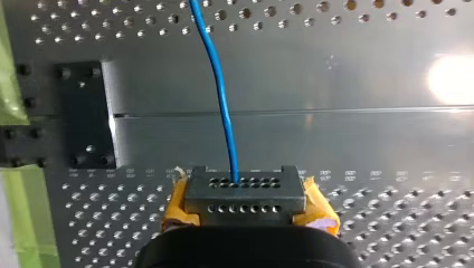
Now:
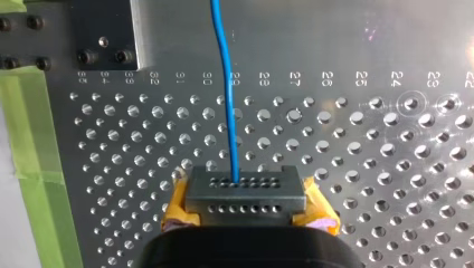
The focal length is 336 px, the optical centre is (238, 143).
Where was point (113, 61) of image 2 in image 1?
[98, 163]
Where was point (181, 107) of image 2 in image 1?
[151, 194]
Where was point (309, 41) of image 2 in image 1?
[239, 149]
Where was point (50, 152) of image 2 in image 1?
[45, 229]
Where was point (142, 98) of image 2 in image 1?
[120, 187]
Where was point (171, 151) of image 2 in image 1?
[143, 226]
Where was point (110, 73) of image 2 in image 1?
[95, 170]
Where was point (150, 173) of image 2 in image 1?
[127, 244]
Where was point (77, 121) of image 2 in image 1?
[68, 205]
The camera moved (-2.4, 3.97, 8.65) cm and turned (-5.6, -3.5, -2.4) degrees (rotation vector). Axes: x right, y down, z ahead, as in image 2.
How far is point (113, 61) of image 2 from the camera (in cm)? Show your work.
In image 1: (98, 163)
Lens distortion: small
Corrected for the turn = (98, 163) rotated by (5.6, 3.5, 2.4) degrees = (122, 125)
Parallax in y = 125 − 61 = 64 px
Pixels from centre = 125 − 143 = -18 px
Depth = (focal length × move down − pixels from centre × move ahead) / parallax = (336 × 3.97 − (-18) × 8.65) / 64 = (1333.92 − (-155.7)) / 64 = 1489.62 / 64 = 23.3 cm
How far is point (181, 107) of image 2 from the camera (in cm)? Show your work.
In image 1: (151, 194)
Lens distortion: small
Corrected for the turn = (151, 194) rotated by (5.6, 3.5, 2.4) degrees = (172, 157)
Parallax in y = 157 − 107 = 50 px
Pixels from centre = 157 − 143 = 14 px
Depth = (focal length × move down − pixels from centre × move ahead) / parallax = (336 × 3.97 − 14 × 8.65) / 50 = (1333.92 − 121.1) / 50 = 1212.82 / 50 = 24.3 cm
